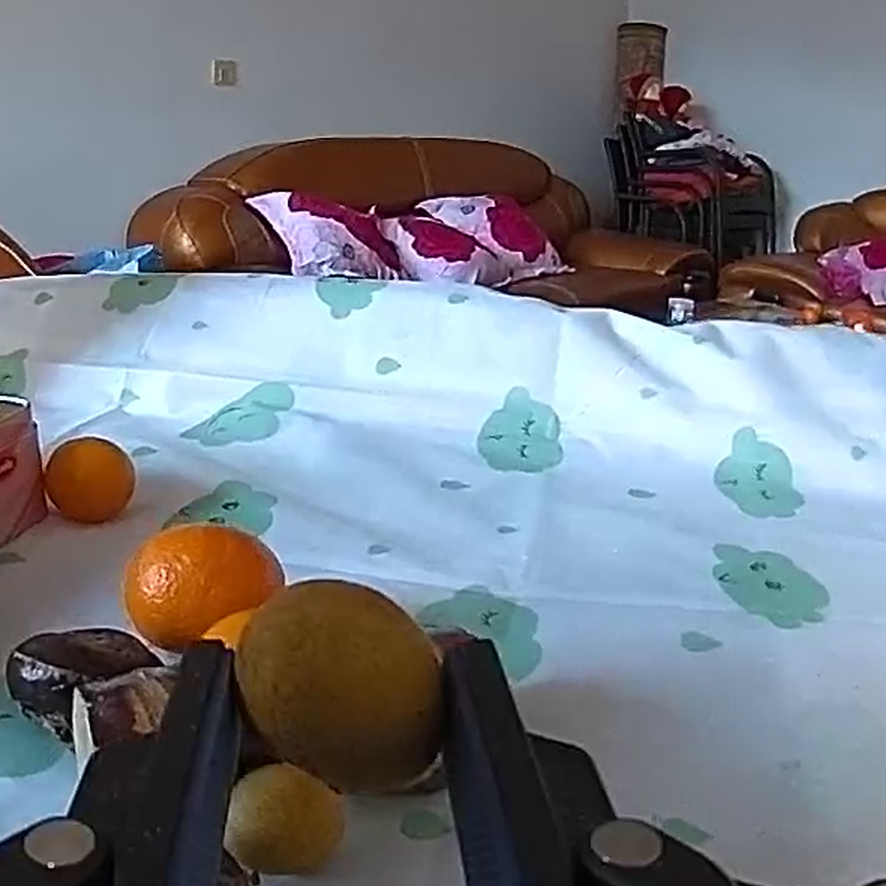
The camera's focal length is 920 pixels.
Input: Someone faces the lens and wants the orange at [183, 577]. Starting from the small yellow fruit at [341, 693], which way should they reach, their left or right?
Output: right
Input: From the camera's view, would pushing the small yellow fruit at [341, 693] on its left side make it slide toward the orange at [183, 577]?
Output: no
